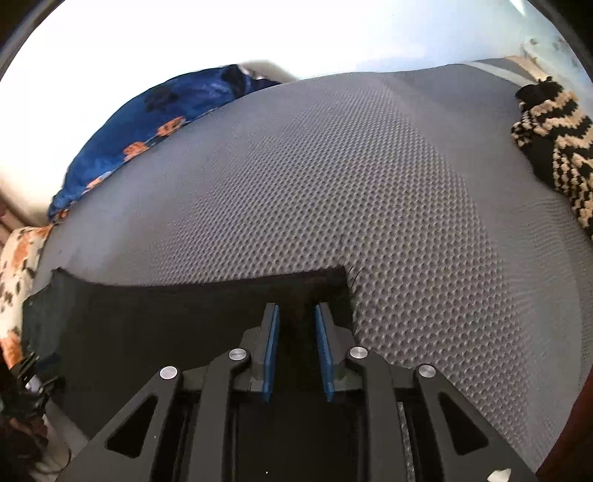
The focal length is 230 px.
**What's the camera depth reading for the surface at (283, 274), in centimetres?**
14.7 centimetres

**distance from camera to the surface at (150, 363), in centimetres?**
13.5 centimetres

**How far back from the lens is the surface at (169, 123), in centimetres?**
32.2 centimetres

**Please tell me the depth of the surface at (235, 124) as seen from the camera. [centimetres]**
27.8 centimetres

**Estimate the distance between the camera and the surface at (173, 271). [centimetres]**
17.8 centimetres

**What's the z-distance of the surface at (173, 98) from the camera, in centimetres?**
29.1 centimetres

